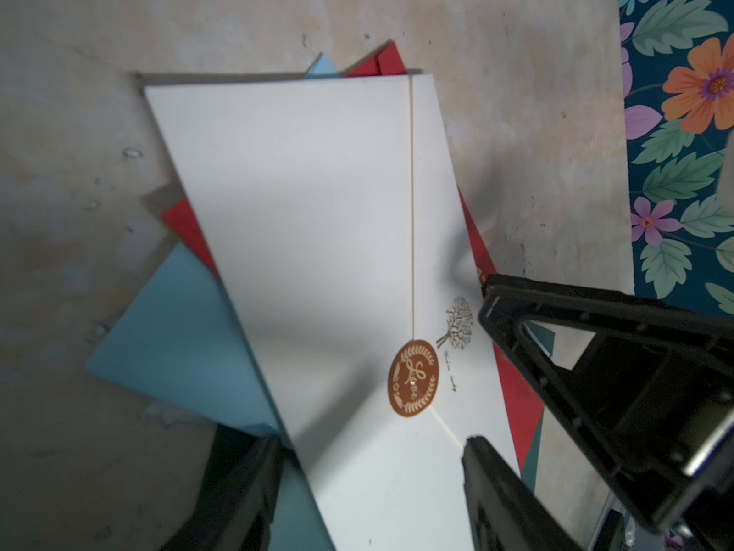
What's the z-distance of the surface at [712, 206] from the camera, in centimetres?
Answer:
35.7 centimetres.
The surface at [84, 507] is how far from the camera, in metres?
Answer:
0.073 metres.
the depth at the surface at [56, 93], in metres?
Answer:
0.070 metres.
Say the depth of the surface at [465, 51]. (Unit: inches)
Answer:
6.3 inches.
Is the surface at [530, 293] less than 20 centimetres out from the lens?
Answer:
Yes.
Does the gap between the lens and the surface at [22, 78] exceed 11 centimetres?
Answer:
No.
